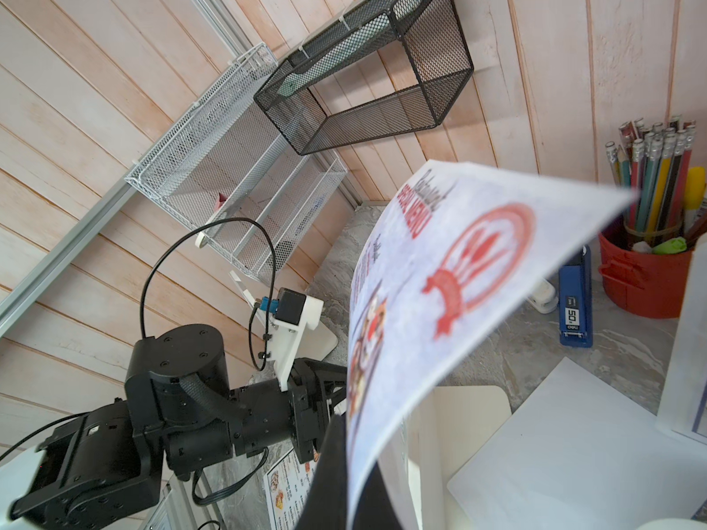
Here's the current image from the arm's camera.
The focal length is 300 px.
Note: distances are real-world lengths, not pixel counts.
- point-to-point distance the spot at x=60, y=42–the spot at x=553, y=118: 78 cm
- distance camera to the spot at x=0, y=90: 44 cm
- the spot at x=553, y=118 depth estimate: 44 cm
